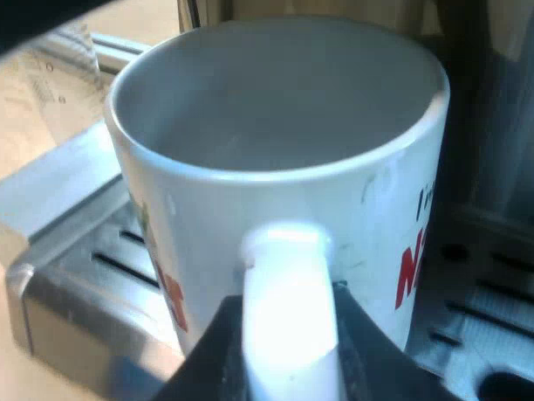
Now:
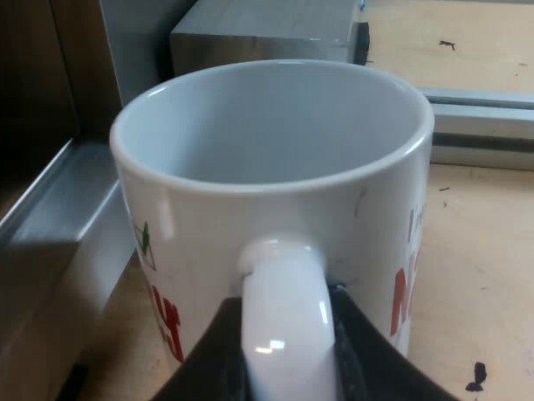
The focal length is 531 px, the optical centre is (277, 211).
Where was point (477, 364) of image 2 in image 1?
out of view
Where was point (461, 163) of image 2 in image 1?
out of view
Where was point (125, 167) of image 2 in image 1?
moved
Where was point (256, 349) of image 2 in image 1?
moved
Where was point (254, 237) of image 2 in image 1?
moved
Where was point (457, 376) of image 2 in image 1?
out of view
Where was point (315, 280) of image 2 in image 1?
moved
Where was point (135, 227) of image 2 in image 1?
moved
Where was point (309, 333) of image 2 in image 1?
moved
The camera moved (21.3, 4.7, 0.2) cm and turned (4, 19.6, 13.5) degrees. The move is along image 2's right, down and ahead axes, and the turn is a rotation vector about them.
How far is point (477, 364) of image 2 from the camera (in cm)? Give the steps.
In image 1: out of view, so can't triangulate
Depth by eye ≈ 19.4 cm
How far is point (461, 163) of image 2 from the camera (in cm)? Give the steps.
In image 1: out of view, so can't triangulate
Depth by eye ≈ 28.6 cm
